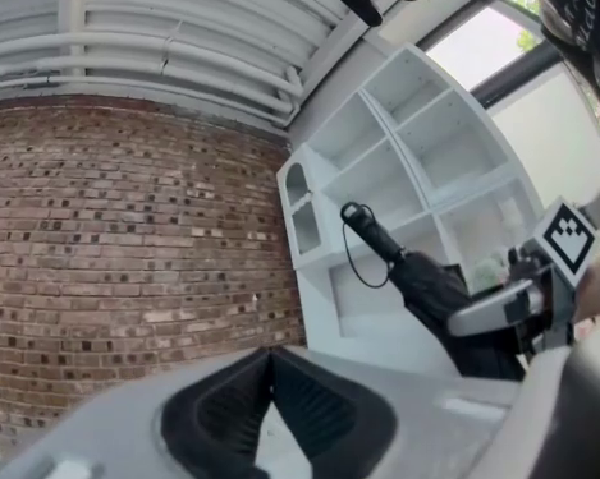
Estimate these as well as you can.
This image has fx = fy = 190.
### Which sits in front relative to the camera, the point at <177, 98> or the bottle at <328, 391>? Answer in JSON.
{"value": null}

### Camera-to-point at <188, 104> range (inches)? Answer in JSON.
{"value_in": 42.6}

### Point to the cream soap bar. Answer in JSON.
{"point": null}

### Can the camera see the umbrella right now? Answer in JSON.
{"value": true}

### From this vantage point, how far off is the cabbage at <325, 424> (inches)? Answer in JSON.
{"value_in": null}

